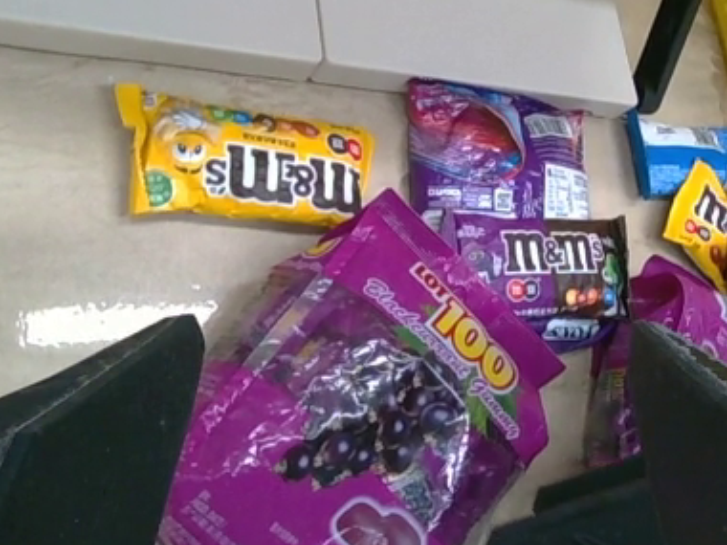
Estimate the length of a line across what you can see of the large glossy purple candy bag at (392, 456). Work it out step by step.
Physical size ≈ 12.8 cm
Edges: (224, 351), (486, 515)
Apparent size = √((486 − 224)² + (515 − 351)²) = 309 px
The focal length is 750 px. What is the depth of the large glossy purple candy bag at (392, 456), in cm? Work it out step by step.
Depth = focal length × physical size / apparent size = 750 × 12.8 / 309 = 31.1 cm
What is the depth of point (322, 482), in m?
0.278
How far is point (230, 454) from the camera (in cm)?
25.7
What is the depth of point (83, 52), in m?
0.326
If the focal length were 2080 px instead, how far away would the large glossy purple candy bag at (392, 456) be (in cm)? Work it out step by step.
Depth = focal length × physical size / apparent size = 2080 × 12.8 / 309 = 86.2 cm
